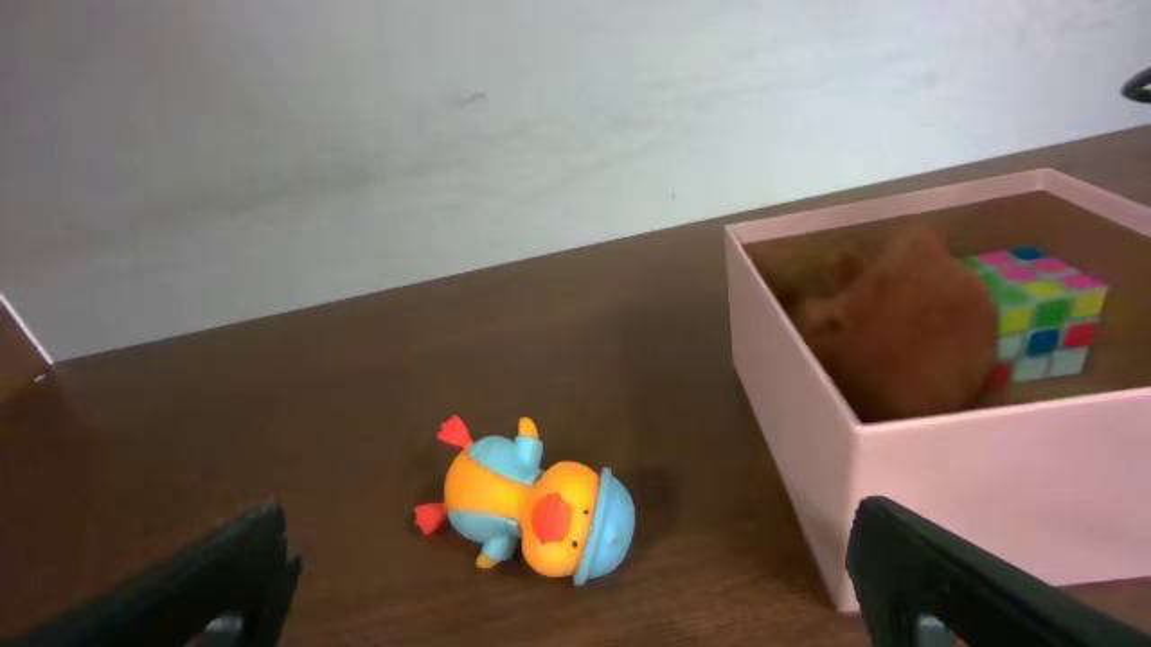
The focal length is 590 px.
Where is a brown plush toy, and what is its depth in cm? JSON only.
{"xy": [901, 331], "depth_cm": 28.3}
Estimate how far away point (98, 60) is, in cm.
49.3
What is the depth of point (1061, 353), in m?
0.319
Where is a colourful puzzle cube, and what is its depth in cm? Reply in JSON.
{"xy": [1049, 297], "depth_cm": 30.3}
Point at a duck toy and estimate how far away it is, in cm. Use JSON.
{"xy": [558, 511], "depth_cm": 26.0}
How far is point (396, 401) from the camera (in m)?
0.438
